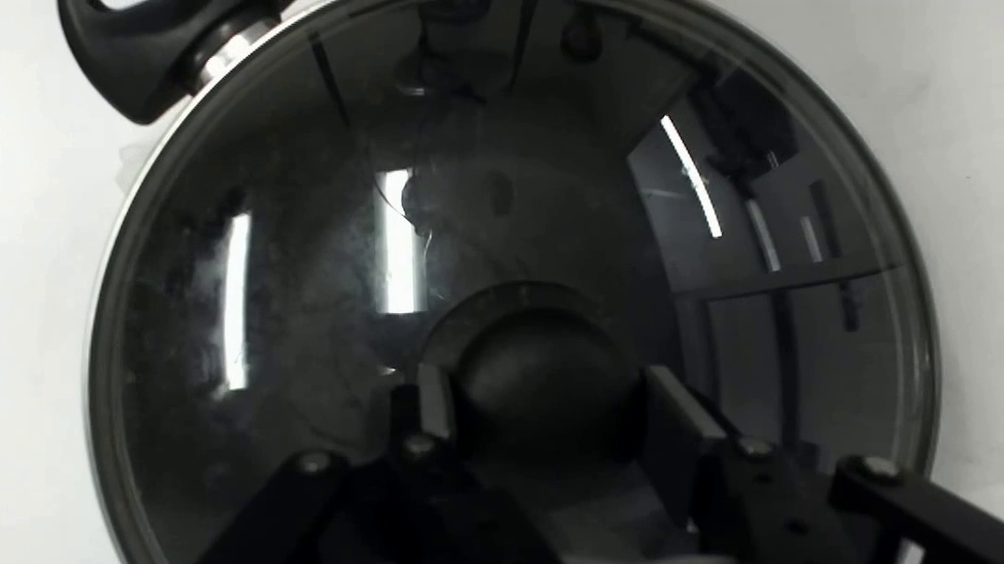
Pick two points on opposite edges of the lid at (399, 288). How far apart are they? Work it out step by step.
Physical size ≈ 24.2 cm
Edges: (97, 314), (910, 245)
Size in pixels = √((910 - 97)² + (314 - 245)²) = 816 px
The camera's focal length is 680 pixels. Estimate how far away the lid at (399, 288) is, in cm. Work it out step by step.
Depth = focal length · physical size / size in pixels = 680 · 24.2 / 816 = 20.2 cm
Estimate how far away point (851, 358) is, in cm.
20.8
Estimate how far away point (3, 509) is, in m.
0.315
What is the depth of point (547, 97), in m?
0.205
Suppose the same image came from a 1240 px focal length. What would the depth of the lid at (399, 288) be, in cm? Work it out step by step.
Depth = focal length · physical size / size in pixels = 1240 · 24.2 / 816 = 36.8 cm
